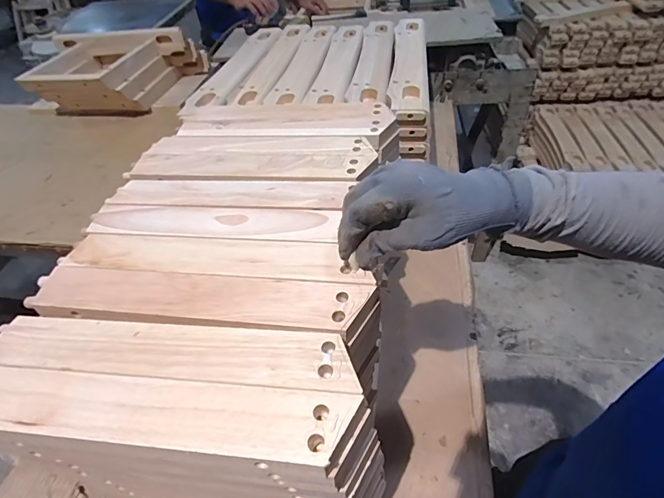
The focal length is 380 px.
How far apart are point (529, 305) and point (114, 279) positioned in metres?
1.50

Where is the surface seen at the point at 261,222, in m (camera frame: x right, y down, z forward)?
(-0.068, -0.026, 0.371)

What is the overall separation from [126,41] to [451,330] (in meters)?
1.37

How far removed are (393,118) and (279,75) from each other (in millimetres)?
375

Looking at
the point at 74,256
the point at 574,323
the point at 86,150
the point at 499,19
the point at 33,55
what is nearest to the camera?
the point at 74,256

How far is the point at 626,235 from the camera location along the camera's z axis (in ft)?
1.00

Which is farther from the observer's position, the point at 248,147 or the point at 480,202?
the point at 248,147

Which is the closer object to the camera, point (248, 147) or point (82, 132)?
point (248, 147)

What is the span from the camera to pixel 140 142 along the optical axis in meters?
1.03

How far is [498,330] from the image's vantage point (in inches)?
56.51

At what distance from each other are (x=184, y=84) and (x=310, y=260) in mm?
1233

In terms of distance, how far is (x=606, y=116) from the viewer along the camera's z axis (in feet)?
5.08

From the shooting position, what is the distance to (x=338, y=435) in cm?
22.7

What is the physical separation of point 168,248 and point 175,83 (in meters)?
1.17

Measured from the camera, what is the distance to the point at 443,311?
60.1cm

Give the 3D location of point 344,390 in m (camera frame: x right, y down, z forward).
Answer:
(0.008, 0.091, 0.246)

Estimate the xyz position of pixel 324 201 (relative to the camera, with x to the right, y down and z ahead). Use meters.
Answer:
(-0.007, -0.048, 0.381)

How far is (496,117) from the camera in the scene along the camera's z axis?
2.02 m

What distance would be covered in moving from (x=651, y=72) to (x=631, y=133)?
1.127 feet

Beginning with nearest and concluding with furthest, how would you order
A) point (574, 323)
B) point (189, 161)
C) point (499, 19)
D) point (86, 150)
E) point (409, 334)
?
point (189, 161), point (409, 334), point (86, 150), point (499, 19), point (574, 323)

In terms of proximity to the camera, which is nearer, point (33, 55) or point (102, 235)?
point (102, 235)

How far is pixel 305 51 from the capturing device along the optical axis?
0.85 m

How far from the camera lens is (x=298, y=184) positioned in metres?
0.41
